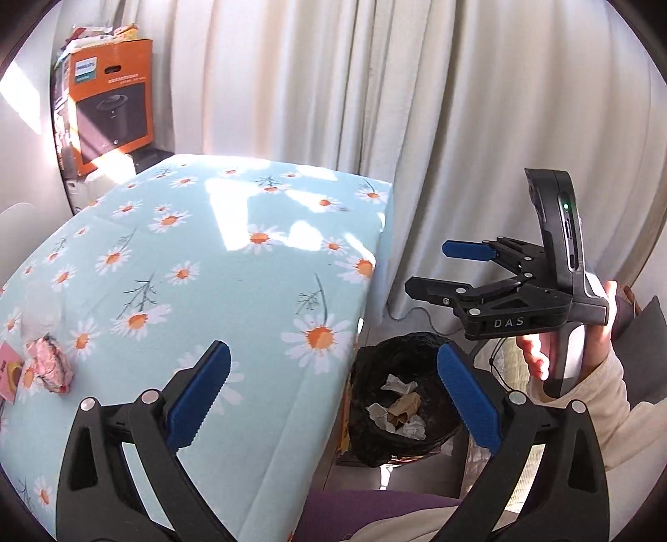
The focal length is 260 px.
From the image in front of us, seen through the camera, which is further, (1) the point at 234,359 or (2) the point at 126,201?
(2) the point at 126,201

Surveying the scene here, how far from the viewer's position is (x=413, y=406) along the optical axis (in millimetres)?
499

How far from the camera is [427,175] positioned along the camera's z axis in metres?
0.754

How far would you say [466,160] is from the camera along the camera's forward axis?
2.255 feet

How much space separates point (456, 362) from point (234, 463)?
5.73 inches

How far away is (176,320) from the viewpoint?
19.9 cm

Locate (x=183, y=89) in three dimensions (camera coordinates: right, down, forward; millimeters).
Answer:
(-627, -764, 733)

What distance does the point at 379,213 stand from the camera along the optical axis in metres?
0.386

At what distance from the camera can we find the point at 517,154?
58.7 cm

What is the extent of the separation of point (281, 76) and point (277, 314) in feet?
2.525

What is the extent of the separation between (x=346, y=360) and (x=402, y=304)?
0.961 metres

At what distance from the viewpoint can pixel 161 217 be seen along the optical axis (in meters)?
0.324

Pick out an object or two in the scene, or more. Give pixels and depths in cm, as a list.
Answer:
- brown paper roll (403, 403): 50.5 cm
- black-lined trash bin (430, 355): 50.7 cm
- daisy tablecloth (234, 292): 23.4 cm

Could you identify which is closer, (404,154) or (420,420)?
(420,420)

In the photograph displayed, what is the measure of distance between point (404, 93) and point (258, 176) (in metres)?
0.497

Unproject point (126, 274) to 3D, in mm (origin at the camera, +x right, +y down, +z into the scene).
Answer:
(-242, 4, 229)

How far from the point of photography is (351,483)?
609 millimetres

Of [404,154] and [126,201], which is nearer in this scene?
[126,201]
